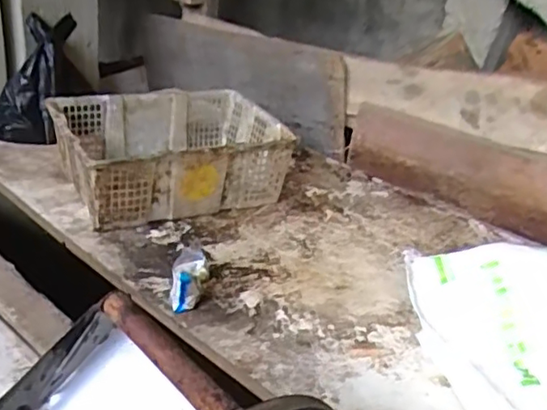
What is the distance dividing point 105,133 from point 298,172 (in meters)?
0.48

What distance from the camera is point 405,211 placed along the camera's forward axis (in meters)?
1.43

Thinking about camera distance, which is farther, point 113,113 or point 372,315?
point 113,113

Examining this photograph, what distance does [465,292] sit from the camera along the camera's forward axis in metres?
0.94

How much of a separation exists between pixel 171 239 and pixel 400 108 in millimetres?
706

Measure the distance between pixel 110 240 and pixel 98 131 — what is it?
36.0 centimetres

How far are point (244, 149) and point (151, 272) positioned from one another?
1.116 ft

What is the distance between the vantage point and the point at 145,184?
1201 mm

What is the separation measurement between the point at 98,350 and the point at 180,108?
3.324ft

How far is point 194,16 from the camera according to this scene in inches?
78.97

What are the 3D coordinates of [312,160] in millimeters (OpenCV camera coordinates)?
(106, -120, 1649)

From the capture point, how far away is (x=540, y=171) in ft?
4.53

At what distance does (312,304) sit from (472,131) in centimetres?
65.0

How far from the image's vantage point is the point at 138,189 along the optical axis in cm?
120.0

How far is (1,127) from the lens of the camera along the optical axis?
1.46 m

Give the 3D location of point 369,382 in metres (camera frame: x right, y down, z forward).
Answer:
(0.145, 0.268, 0.921)

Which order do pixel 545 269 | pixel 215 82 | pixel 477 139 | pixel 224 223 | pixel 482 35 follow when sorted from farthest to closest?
pixel 482 35 → pixel 215 82 → pixel 477 139 → pixel 224 223 → pixel 545 269

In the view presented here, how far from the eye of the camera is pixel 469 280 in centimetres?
95.1

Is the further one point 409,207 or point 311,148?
point 311,148

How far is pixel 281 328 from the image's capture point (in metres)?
1.01

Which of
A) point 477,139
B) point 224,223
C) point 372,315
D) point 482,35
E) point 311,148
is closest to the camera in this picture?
point 372,315

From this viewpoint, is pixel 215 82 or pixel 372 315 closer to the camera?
pixel 372 315

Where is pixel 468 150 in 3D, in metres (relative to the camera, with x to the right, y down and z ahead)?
(0.466, -0.131, 1.463)
